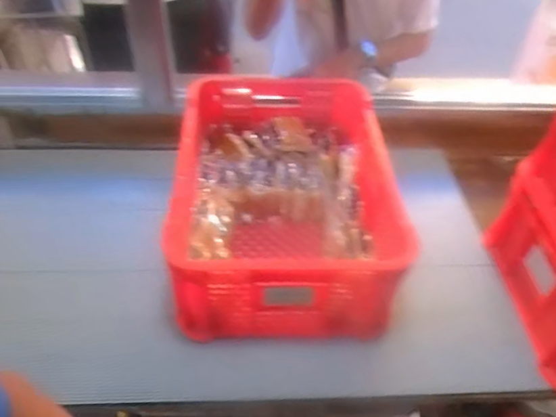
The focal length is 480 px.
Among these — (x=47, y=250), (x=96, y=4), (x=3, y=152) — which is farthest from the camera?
(x=96, y=4)

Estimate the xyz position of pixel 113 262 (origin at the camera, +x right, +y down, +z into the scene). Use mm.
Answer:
(-298, 99, 864)

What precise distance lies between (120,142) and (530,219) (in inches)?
33.29

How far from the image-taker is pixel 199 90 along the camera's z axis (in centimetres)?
93.4

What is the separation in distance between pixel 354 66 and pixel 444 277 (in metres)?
0.526

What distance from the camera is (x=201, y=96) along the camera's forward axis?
950 mm

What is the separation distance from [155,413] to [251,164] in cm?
56.0

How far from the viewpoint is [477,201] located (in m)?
1.021

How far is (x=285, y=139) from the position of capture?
96.2 centimetres

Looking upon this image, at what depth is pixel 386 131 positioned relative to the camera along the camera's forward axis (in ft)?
3.519

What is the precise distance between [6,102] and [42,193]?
22.1cm

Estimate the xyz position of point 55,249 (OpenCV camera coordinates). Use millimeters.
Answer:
(-411, 76, 881)

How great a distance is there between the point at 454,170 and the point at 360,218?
0.352 metres

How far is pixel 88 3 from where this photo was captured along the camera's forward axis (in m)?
1.738

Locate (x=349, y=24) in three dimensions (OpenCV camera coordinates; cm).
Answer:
(18.0, -46.2, 119.9)

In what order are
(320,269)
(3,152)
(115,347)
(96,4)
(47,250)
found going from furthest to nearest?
(96,4), (3,152), (47,250), (115,347), (320,269)

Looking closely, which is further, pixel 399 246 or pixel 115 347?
pixel 115 347

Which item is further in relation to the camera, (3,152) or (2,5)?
(2,5)

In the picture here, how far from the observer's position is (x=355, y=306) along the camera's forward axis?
0.743m

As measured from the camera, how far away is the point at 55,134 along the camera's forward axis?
106.2cm

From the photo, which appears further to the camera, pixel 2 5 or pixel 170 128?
pixel 2 5

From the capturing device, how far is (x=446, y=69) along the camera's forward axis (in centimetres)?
130.2

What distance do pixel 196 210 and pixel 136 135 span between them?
315mm
